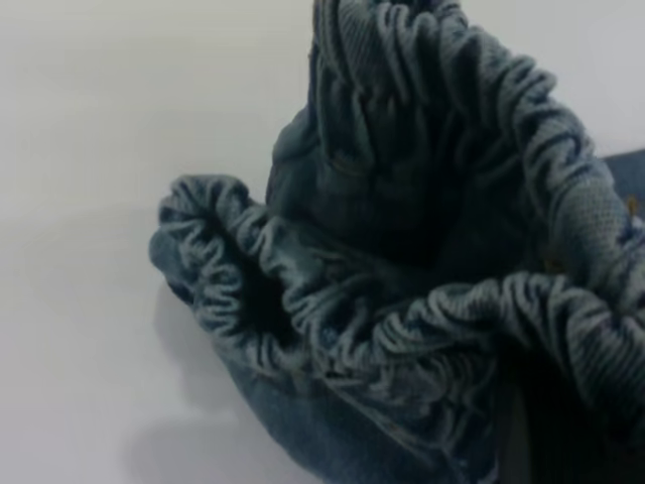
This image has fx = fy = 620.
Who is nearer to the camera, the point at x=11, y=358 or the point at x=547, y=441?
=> the point at x=547, y=441
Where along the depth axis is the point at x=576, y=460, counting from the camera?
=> 8.3 cm
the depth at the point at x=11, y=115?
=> 29.4 cm
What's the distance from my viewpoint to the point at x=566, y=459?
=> 8.3 cm
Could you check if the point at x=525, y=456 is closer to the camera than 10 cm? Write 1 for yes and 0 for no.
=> 1
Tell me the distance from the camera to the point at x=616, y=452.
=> 8.8 cm
